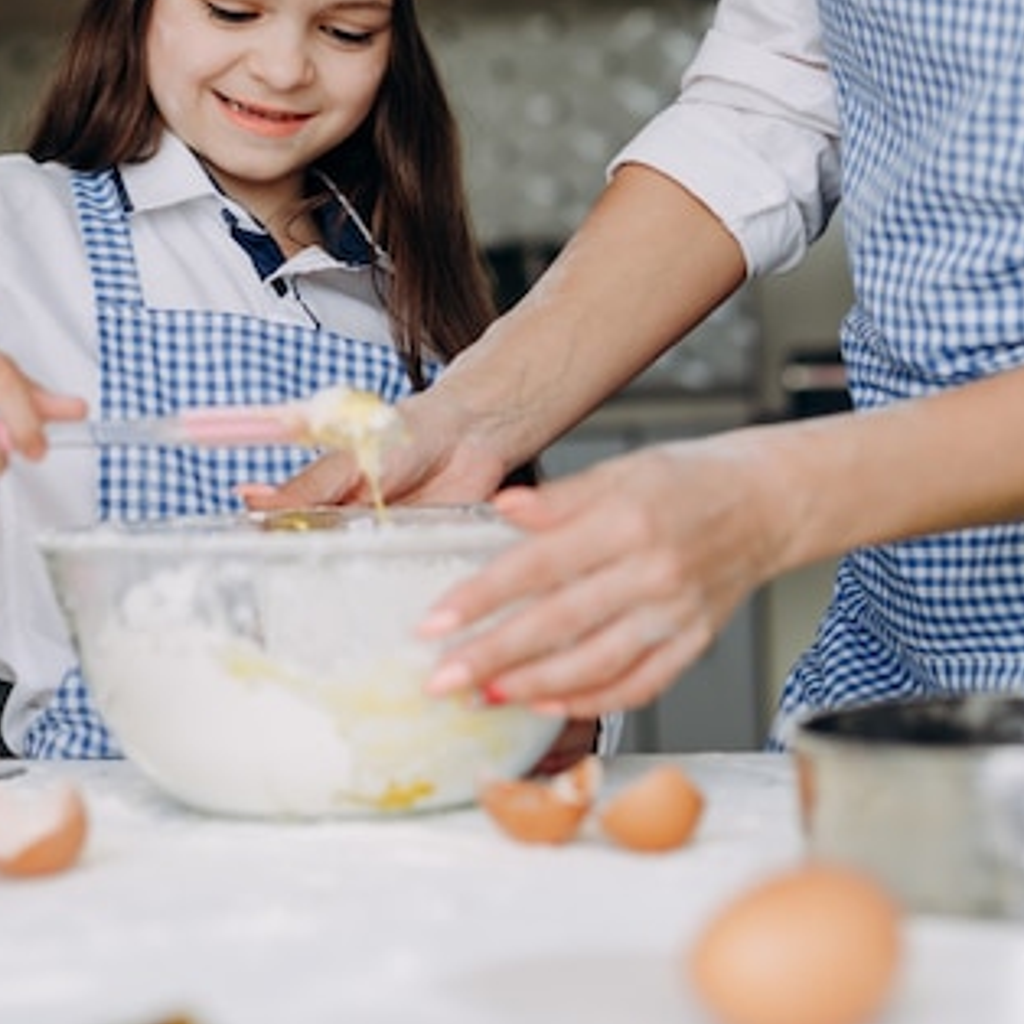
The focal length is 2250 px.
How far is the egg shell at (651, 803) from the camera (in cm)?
84.6
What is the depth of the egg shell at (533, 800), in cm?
86.6
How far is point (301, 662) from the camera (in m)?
0.905
